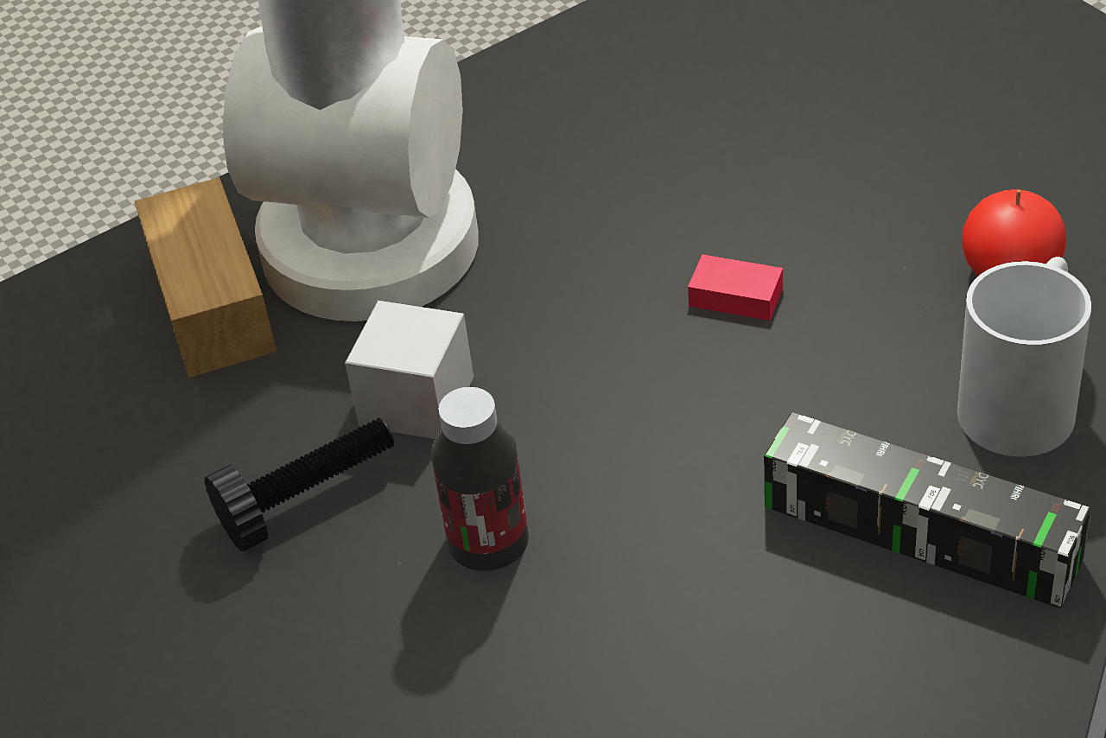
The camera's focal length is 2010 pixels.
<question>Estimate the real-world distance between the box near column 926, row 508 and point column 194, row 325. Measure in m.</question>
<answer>0.46 m</answer>
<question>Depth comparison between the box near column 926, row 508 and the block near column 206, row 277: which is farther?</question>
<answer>the block</answer>
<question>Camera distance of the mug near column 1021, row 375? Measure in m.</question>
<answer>1.11 m</answer>
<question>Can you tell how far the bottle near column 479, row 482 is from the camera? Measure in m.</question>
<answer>1.08 m</answer>
